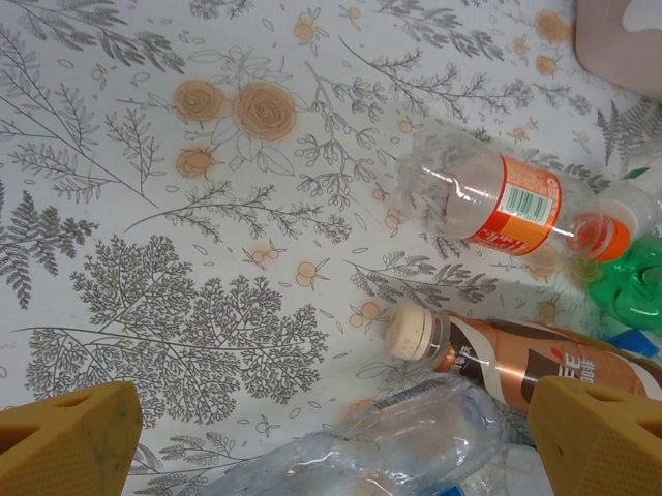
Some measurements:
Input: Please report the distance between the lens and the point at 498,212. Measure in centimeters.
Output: Approximately 23.0 cm.
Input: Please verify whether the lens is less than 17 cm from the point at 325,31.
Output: No.
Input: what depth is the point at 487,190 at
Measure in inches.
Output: 9.0 in or so.
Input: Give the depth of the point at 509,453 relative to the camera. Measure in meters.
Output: 0.245 m from the camera.
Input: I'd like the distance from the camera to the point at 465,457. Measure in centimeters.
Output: 21.4 cm or so.
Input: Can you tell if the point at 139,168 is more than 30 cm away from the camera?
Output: No.
